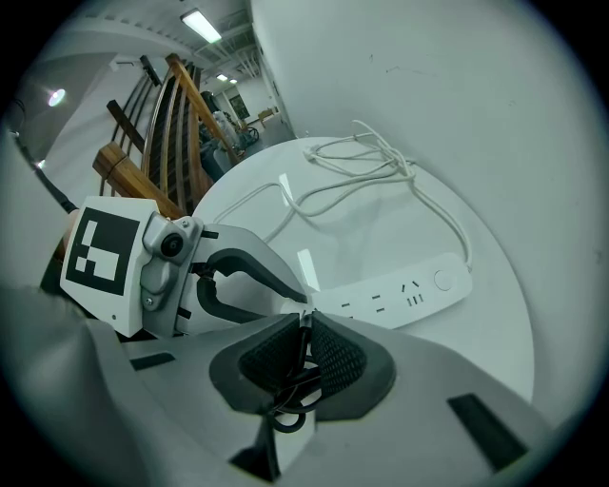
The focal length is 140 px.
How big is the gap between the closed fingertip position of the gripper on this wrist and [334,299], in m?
0.050

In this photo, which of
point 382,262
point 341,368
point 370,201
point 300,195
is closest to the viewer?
point 341,368

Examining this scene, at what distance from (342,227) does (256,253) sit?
0.133 m

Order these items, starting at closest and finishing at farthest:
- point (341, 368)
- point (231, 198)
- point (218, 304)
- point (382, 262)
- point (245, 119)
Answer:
point (341, 368)
point (218, 304)
point (382, 262)
point (231, 198)
point (245, 119)

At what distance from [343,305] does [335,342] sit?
0.058 metres

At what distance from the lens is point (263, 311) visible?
0.175 meters

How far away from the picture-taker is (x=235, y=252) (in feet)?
0.385

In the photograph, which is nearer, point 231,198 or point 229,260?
point 229,260

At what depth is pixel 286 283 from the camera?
0.397ft

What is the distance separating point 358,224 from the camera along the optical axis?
199 mm

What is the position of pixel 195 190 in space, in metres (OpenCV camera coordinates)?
(-1.060, -0.522, 1.220)

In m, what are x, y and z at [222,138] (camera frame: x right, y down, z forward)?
(-1.330, -1.767, 1.951)

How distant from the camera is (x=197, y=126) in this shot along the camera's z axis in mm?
1485

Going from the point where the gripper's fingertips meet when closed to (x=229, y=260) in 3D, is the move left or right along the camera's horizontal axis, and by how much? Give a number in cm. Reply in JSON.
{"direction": "left", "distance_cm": 5.7}

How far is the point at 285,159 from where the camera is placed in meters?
0.373

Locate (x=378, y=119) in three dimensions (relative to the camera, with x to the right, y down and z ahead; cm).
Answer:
(21.2, -33.6, 29.3)

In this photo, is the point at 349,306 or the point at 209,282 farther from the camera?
the point at 349,306

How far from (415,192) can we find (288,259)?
0.235 m

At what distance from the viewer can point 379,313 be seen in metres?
0.123

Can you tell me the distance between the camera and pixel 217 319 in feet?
0.316

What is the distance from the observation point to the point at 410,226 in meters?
0.173

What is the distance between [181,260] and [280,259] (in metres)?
0.082

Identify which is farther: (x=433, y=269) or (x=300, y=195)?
(x=300, y=195)

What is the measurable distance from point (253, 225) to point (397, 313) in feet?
0.842

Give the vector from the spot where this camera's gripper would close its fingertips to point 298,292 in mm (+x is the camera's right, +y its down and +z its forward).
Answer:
(5, -9, 16)

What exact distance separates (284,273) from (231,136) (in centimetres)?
336.2

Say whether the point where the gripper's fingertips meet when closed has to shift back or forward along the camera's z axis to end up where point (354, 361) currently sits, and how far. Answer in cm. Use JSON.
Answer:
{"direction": "back", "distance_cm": 4.9}
